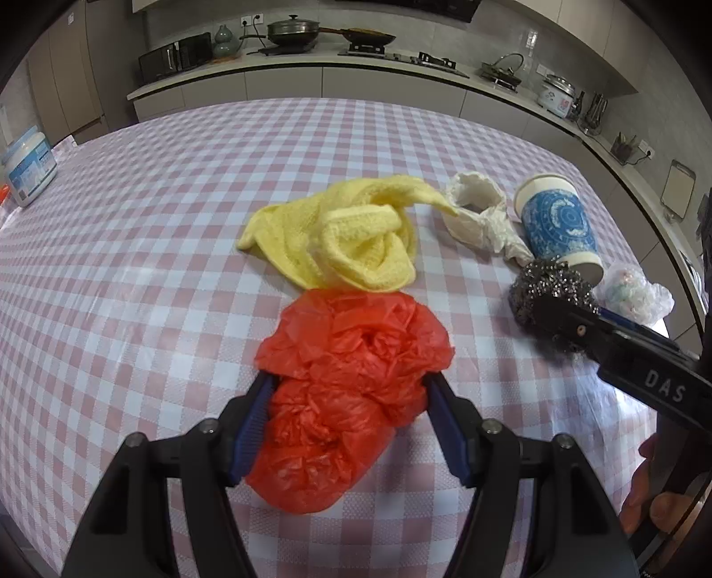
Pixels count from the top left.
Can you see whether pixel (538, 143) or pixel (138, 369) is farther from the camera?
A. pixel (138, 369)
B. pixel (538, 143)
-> B
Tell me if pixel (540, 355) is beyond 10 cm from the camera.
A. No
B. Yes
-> B
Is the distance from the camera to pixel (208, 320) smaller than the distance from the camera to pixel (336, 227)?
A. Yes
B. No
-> B
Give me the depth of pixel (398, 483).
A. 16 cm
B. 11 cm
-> B
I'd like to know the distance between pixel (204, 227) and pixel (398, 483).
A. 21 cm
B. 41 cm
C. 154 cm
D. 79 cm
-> A
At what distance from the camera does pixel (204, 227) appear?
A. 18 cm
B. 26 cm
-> A
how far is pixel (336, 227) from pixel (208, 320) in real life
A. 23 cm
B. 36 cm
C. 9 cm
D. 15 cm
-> C
